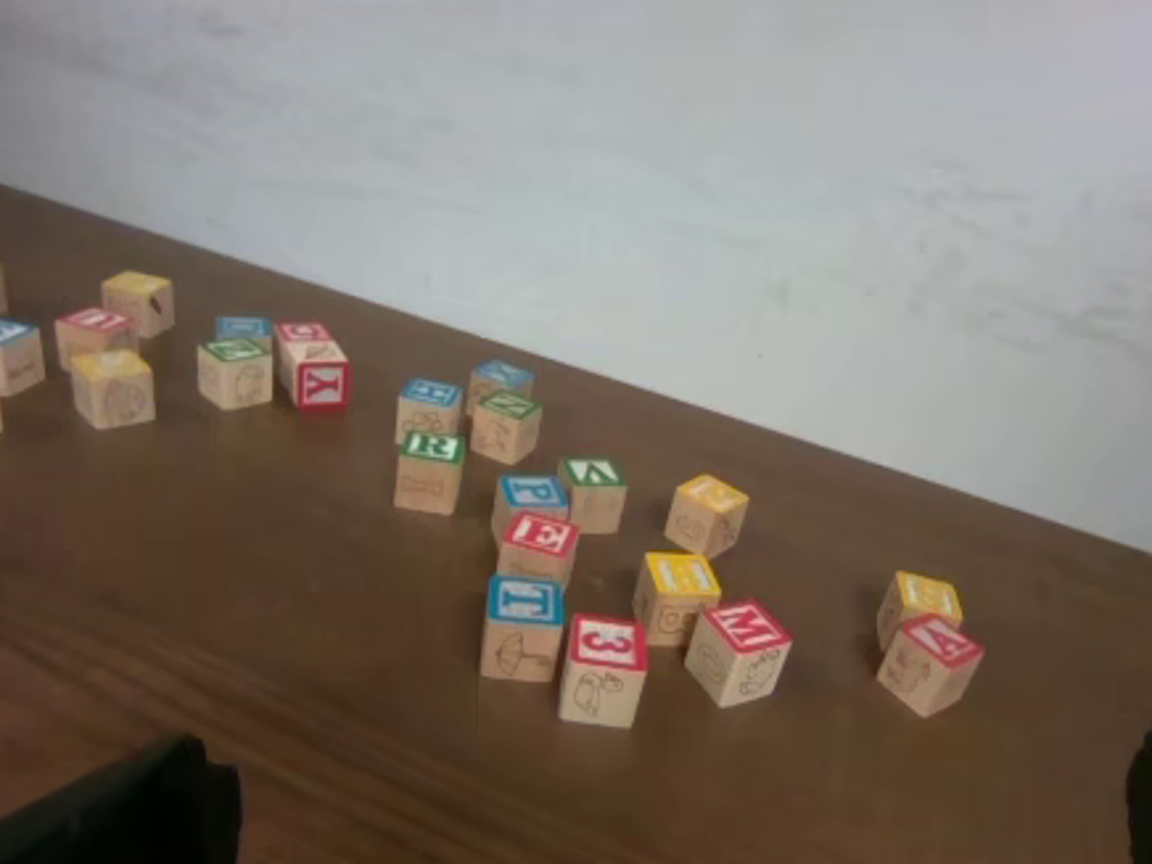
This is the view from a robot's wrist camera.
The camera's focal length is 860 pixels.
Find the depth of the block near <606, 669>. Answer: The block near <606, 669> sits about 32.8cm away.
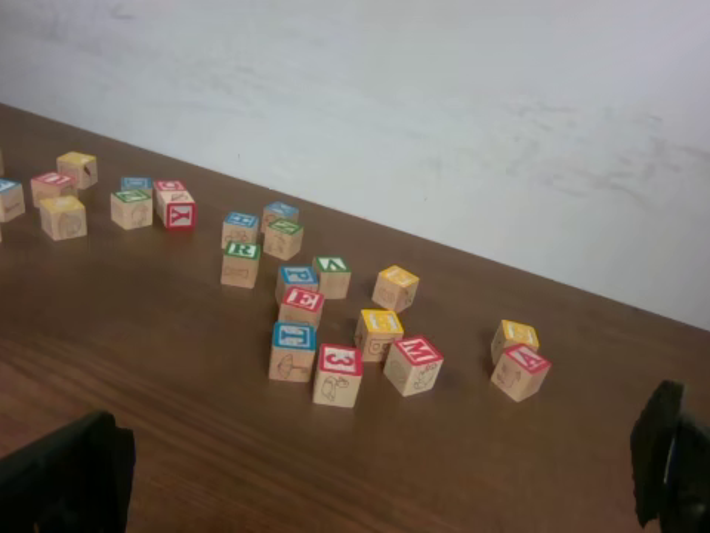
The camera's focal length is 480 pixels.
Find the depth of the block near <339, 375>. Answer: The block near <339, 375> sits about 32.8cm away.
